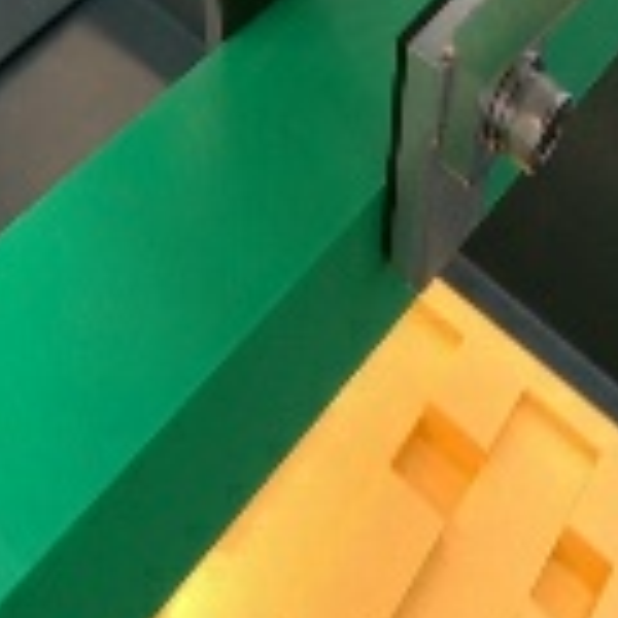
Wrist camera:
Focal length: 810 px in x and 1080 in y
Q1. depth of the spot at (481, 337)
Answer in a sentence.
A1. From where the picture was taken, the spot at (481, 337) is about 38.6 cm away.

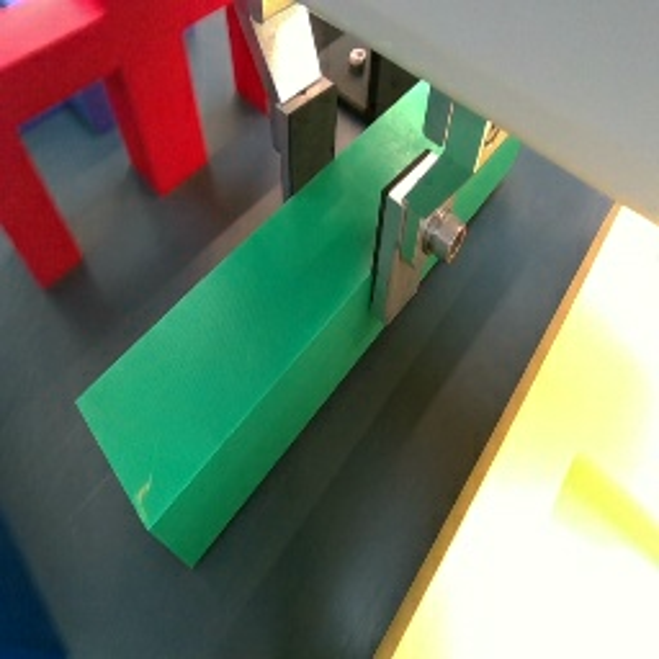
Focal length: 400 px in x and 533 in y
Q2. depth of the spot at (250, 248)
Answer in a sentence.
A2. From where the picture was taken, the spot at (250, 248) is about 12.9 cm away.

